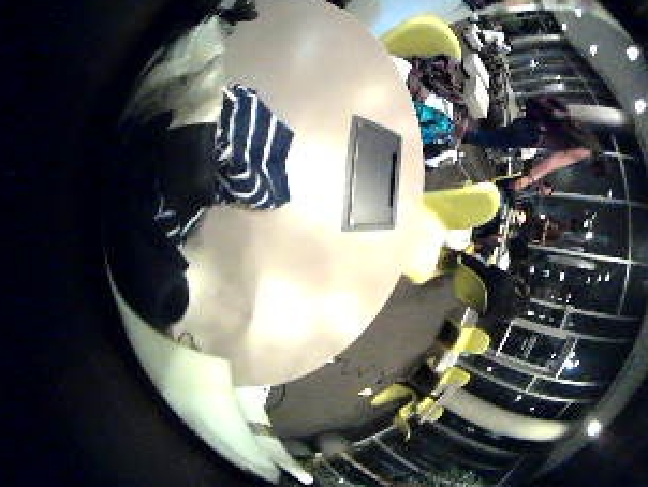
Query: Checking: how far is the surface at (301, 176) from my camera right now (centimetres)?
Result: around 25.8 centimetres
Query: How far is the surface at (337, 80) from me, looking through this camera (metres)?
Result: around 0.217 metres
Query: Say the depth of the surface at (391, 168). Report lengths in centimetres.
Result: around 30.3 centimetres
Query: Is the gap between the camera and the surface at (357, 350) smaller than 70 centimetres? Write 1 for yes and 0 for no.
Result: 0
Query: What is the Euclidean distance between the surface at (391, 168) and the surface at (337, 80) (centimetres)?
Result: around 21.6 centimetres
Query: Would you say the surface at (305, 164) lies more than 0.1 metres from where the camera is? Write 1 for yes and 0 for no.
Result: 1
